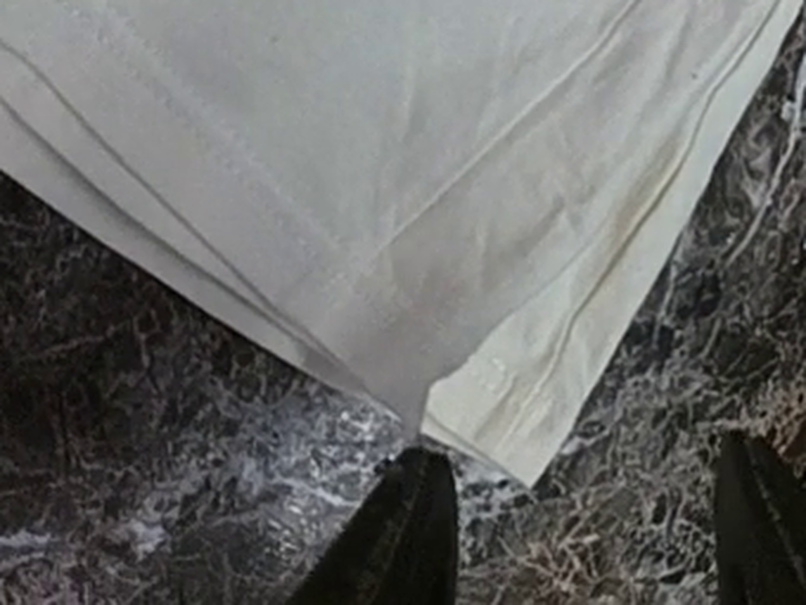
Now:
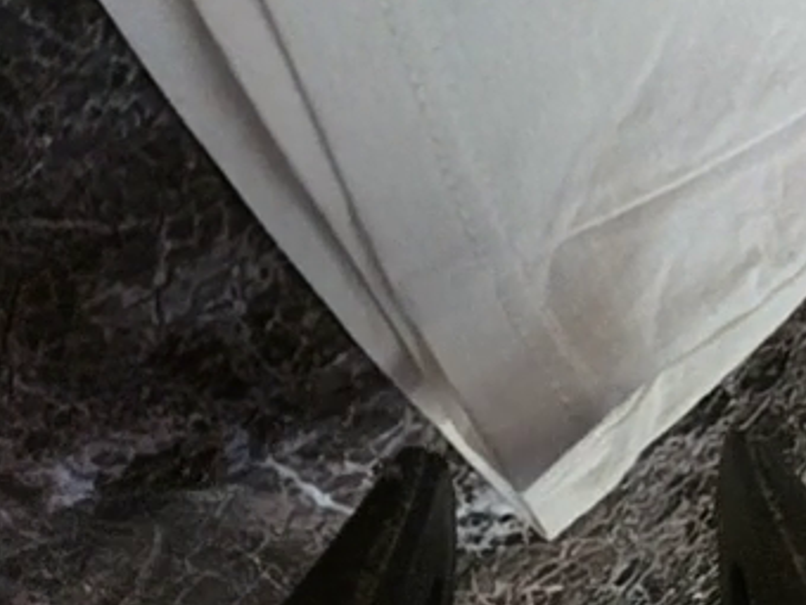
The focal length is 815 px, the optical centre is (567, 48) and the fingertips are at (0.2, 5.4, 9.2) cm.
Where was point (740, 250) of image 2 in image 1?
[546, 200]
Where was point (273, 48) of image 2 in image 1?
[134, 181]
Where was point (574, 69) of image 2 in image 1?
[349, 114]
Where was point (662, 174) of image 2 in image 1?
[452, 165]
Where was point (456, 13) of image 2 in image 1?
[239, 108]
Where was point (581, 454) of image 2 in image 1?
[523, 407]
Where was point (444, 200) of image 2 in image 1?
[282, 236]
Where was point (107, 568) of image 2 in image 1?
[199, 596]
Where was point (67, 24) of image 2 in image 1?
[26, 216]
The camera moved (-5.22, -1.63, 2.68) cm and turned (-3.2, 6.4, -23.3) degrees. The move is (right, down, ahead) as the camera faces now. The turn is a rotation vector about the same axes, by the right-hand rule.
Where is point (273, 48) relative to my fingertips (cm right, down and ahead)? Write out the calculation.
Match in image 1: (134, 181)
Lens distortion: too large to triangulate
Estimated depth ≈ 8.6 cm
Right of the camera = (x − centre x) × depth / focal length = (273 − 567) × 8.6 / 815 = -3.1 cm
Down from the camera = (y − centre y) × depth / focal length = (48 − 48) × 8.6 / 815 = 0.0 cm
From the fingertips = (right, down, depth) − fingertips = (-3.1, 0.0, 8.6) − (0.2, 5.4, 9.2) = (-3.3, -5.4, -0.6) cm
Would the fingertips close on that exact spot? no
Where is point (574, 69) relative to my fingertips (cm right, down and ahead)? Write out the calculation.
Match in image 1: (349, 114)
Lens distortion: small
Without the rotation = (349, 114) rotated by (3.2, -6.4, 23.3) degrees = (251, -43)
Parallax in x = 251 − 574 = -323 px
Pixels from centre = 251 − 567 = -316 px
Depth = (focal length × move right − pixels from centre × move ahead) / parallax = (815 × (-5.22) − (-316) × 2.68) / (-323) = (-4254.3 − (-846.88)) / (-323) = -3407.42 / (-323) = 10.5 cm
Right of the camera = (x − centre x) × depth / focal length = (574 − 567) × 10.5 / 815 = 0.1 cm
Down from the camera = (y − centre y) × depth / focal length = (69 − 48) × 10.5 / 815 = 0.3 cm
From the fingertips = (right, down, depth) − fingertips = (0.1, 0.3, 10.5) − (0.2, 5.4, 9.2) = (-0.1, -5.1, 1.3) cm
Would the fingertips close on that exact spot? no
